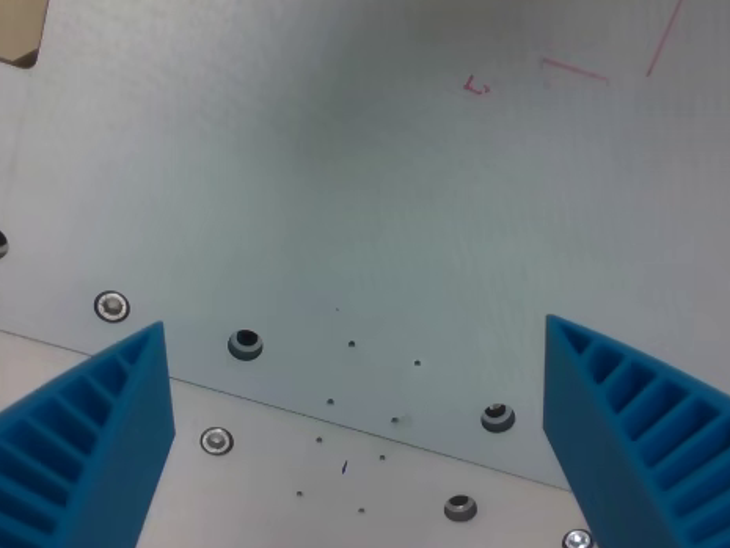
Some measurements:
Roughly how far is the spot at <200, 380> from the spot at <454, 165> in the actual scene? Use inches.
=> 5.4 in
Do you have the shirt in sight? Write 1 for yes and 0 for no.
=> 0
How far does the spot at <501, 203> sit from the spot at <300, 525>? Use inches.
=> 6.7 in
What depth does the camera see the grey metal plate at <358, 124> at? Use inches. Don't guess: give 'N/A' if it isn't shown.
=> 13.6 in
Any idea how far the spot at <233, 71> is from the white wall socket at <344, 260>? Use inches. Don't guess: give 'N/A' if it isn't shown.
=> N/A
